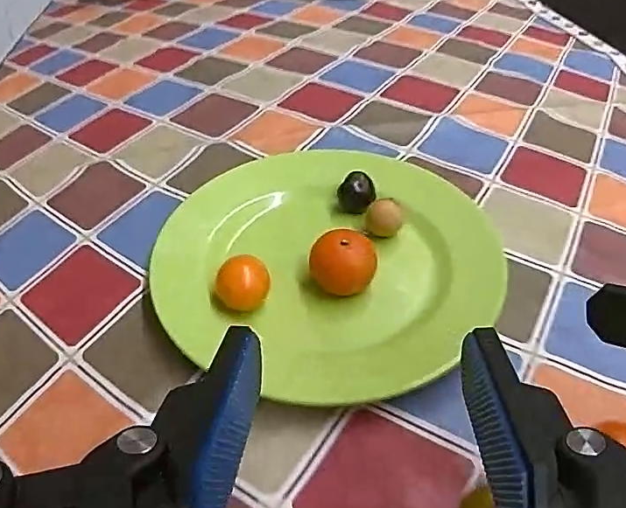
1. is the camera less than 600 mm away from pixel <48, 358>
Yes.
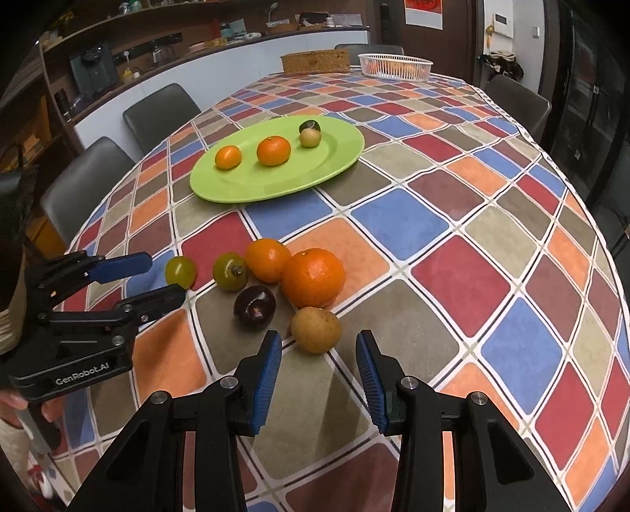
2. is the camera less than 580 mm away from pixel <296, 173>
Yes.
